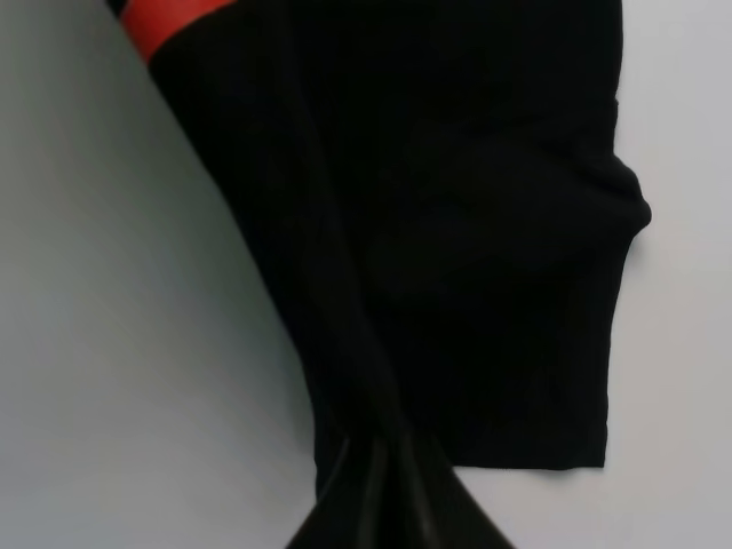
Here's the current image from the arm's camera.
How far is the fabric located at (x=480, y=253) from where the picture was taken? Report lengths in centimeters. Estimated at 29.1 centimeters.
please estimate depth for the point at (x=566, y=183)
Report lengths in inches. That's 11.7 inches.
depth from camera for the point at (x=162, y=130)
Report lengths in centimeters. 25.6 centimeters, roughly.
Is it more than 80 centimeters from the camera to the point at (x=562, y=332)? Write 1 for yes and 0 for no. 0
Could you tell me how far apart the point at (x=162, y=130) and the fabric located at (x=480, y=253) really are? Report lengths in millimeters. My estimate is 134 millimeters.
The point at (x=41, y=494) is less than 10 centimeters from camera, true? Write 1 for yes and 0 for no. 0
